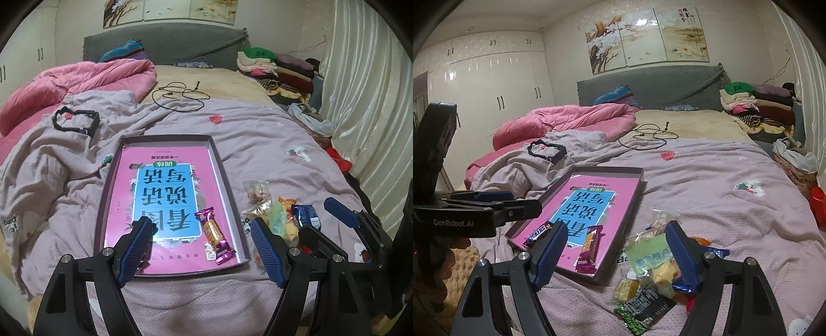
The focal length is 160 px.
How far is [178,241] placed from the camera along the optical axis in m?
0.233

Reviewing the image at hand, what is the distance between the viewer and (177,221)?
0.841 feet

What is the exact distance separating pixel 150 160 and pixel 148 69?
80.2 centimetres

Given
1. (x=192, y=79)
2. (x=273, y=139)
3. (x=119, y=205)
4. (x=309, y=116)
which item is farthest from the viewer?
(x=309, y=116)

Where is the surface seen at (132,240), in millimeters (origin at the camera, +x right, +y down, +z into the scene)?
(-43, 38, 83)

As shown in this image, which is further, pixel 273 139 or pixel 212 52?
pixel 212 52

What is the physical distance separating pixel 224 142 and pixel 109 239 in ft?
1.184

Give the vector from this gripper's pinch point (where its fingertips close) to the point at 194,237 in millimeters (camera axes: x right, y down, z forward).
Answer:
(-14, 62, 110)

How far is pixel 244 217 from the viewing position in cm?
27.5

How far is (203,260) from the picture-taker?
0.216 meters

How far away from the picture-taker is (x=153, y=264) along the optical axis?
0.201m

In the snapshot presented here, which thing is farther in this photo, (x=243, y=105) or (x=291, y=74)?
(x=291, y=74)

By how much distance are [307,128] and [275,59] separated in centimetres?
88.3

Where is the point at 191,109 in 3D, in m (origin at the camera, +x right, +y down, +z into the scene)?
(-0.044, -0.259, 0.569)

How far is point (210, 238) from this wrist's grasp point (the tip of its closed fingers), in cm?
11.5

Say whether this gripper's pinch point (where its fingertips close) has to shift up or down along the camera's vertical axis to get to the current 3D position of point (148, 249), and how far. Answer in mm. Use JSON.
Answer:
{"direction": "down", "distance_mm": 77}

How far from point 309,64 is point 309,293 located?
2165 millimetres

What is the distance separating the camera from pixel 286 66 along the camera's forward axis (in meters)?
1.295

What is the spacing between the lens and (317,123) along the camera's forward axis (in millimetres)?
1105

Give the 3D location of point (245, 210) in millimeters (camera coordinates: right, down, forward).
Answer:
(78, 62, 286)

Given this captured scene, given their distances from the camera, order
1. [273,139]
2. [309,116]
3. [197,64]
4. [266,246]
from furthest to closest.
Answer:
[197,64], [309,116], [273,139], [266,246]

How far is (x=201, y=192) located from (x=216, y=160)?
0.087m

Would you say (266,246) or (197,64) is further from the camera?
(197,64)

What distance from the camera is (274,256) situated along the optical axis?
7.2cm

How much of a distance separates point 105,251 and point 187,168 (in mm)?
282

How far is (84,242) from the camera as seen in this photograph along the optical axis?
0.646 feet

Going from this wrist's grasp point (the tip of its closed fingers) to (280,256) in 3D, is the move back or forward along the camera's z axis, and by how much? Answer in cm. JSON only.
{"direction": "back", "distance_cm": 6.1}
